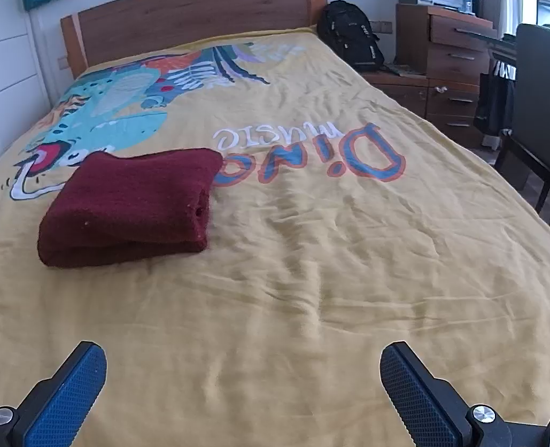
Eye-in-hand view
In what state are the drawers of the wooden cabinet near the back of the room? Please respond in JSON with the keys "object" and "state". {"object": "cabinet drawers", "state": "shut"}
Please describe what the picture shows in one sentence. The picture shows a bed with a yellowish, cartoon-printed cover and a folded dark red cloth on it, with a black backpack, a wooden cabinet with drawers and a dark chair in the background, and two gripper fingers in the foreground.
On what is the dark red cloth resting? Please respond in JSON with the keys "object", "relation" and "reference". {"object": "dark red cloth", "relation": "on", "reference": "bed"}
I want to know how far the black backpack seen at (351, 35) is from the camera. Roughly 164.7 centimeters from the viewpoint.
